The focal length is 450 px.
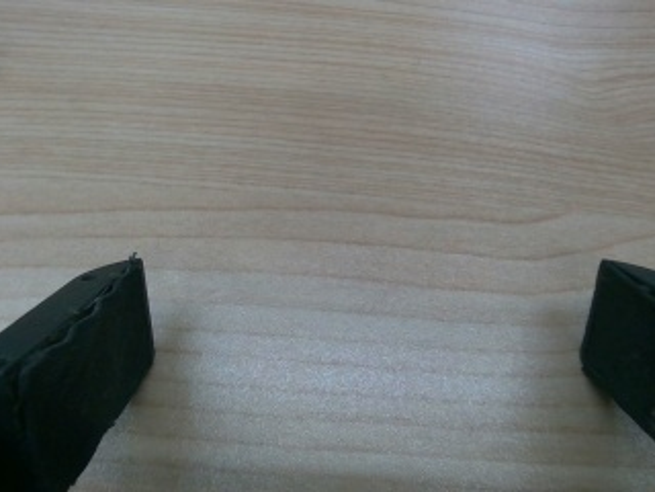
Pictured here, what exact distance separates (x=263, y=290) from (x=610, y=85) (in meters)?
0.120

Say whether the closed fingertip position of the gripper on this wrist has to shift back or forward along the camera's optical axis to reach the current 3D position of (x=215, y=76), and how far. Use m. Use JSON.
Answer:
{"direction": "forward", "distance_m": 0.022}

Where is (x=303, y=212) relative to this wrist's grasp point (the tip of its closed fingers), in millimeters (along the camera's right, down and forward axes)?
(-15, -17, 0)

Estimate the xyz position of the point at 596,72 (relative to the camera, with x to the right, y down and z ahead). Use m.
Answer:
(0.082, -0.053, 0.135)

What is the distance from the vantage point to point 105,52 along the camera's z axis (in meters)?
0.139

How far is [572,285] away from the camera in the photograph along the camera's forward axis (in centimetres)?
10.4

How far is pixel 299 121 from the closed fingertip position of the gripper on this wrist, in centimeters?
4.9

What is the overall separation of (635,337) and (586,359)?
0.90 inches

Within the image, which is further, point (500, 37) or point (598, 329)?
point (500, 37)

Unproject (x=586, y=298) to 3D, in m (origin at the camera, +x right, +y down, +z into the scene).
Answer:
(0.060, 0.012, 0.103)

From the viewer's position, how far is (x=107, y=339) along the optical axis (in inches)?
2.77

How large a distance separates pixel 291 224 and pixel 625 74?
113 millimetres

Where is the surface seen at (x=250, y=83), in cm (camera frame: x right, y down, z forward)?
(-2.3, -4.9, 13.3)

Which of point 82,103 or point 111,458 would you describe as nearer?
point 111,458

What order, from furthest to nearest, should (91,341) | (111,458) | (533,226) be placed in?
1. (533,226)
2. (111,458)
3. (91,341)

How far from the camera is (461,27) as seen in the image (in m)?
0.144

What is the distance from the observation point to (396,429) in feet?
0.294

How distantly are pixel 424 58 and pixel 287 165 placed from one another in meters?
0.058

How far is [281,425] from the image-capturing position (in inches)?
3.54

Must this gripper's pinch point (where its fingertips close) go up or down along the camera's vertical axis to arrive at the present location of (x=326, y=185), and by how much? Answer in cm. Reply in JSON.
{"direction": "up", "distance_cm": 2.4}

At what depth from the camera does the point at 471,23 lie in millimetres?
145

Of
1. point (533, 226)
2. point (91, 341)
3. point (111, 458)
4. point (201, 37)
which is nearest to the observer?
point (91, 341)

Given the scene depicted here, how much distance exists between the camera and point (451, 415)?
9.1cm

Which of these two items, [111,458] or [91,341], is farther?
[111,458]

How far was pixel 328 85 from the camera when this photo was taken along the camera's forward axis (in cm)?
13.2

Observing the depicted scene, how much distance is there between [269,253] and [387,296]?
0.030 meters

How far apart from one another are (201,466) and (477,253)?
77 millimetres
